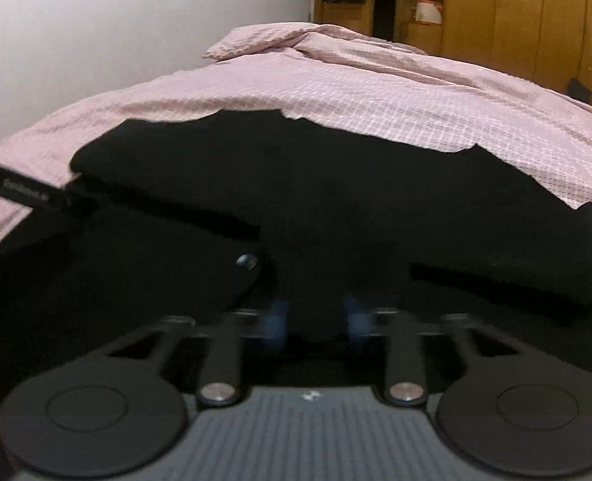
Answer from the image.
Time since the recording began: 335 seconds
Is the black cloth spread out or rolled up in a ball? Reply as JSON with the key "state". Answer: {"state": "spread out"}
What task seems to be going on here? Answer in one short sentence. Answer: A gripper seems to be handling or folding a black garment on a bed.
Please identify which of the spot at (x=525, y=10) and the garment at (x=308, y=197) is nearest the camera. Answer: The garment.
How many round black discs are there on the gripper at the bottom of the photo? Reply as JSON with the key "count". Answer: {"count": 2}
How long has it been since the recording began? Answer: 335 seconds
